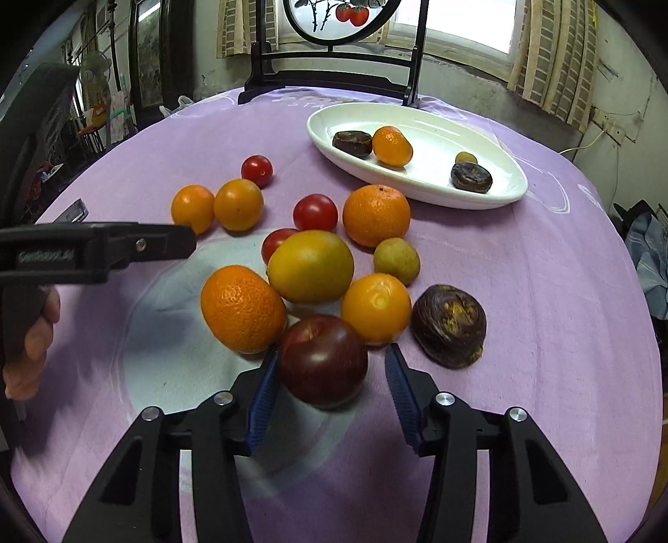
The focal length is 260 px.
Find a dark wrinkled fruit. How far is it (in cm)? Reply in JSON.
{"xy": [449, 321], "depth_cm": 11.5}
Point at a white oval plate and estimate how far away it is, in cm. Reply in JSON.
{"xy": [437, 138], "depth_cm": 29.9}
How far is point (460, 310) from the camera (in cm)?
11.9
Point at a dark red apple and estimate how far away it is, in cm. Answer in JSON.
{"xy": [323, 366], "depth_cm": 9.2}
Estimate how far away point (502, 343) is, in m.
0.13
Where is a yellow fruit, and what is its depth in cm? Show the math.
Pixel: (312, 268)
Edge pixels: (267, 267), (353, 267)
Apparent size = 353 - 267 = 86 px
Actual size ≈ 4.0 cm
Distance = focal length · actual size / apparent size = 260 · 4.0 / 86 = 12.1 cm
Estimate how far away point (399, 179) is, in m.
0.17
